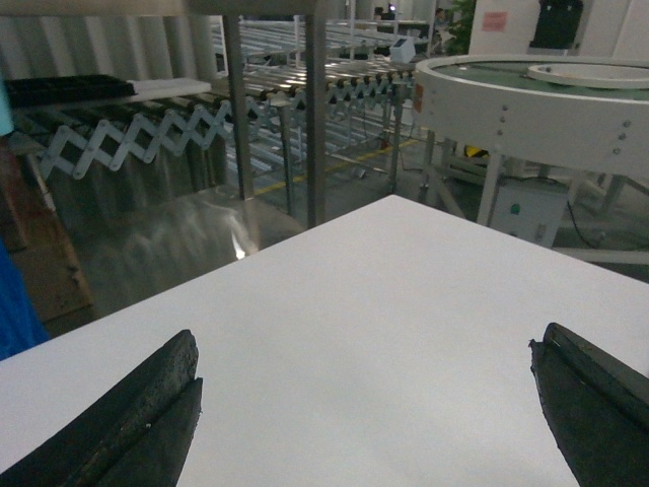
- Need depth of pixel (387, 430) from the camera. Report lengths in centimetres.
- ~36.6 centimetres.
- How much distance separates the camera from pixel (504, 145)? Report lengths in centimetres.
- ~153.1 centimetres.
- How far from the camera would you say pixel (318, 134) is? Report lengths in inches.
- ~42.7 inches.
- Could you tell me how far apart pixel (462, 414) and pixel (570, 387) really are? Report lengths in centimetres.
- ~32.3 centimetres.
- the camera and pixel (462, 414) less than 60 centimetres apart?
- Yes.
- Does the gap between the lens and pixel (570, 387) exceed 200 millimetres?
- No.
